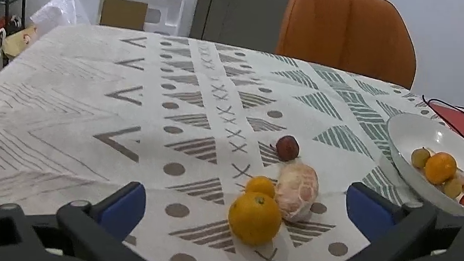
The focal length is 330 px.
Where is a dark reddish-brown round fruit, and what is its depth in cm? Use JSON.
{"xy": [288, 147], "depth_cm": 32.1}
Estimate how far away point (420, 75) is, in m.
1.25
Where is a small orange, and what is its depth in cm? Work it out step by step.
Pixel: (260, 186)
Endpoints: (247, 182), (275, 189)
Apparent span = sqrt((275 - 247)^2 + (189 - 182)^2) = 29 px
True span ≈ 2.3 cm
Depth = focal length * true span / apparent span = 330 * 2.3 / 29 = 26.2 cm
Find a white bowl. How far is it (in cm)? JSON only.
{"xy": [417, 128], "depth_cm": 42.5}
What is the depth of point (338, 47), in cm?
88.2
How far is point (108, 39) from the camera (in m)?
0.46
